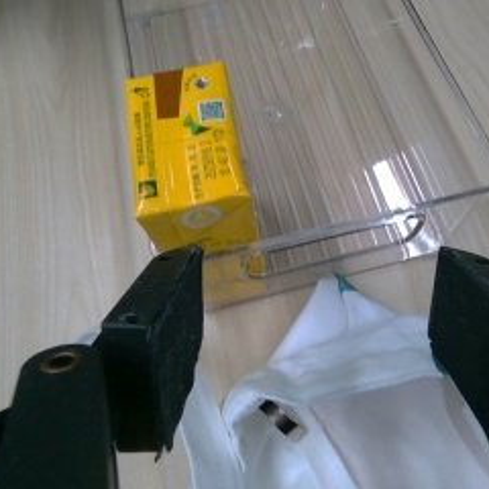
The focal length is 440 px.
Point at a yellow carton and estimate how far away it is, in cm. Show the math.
Location: (192, 198)
Edge pixels: (132, 173), (238, 152)
Size in pixels = sqrt((238 - 132)**2 + (173 - 152)**2) = 108 px
Actual size ~ 3.8 cm
Depth = focal length * actual size / size in pixels = 440 * 3.8 / 108 = 15.5 cm
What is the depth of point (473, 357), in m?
0.083
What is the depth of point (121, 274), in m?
0.262
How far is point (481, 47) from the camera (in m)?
0.325
